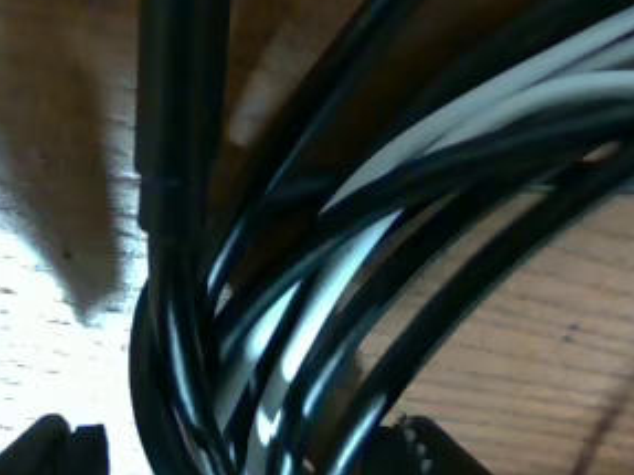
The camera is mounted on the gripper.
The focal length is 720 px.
more remote of the surface at (548, 451) and the surface at (153, 264): surface at (548, 451)
lens-to-surface at (89, 58) distance (inches): 3.4
deeper object, the surface at (352, 431) vs the surface at (518, 312): surface at (518, 312)
the surface at (111, 376) distance from viewpoint (inches): 4.4
the surface at (89, 58) / the surface at (518, 312) distance (inches): 3.1
distance the surface at (111, 376) to the surface at (153, 264) (inches): 1.7
the surface at (613, 93) distance from lens (inches): 3.5
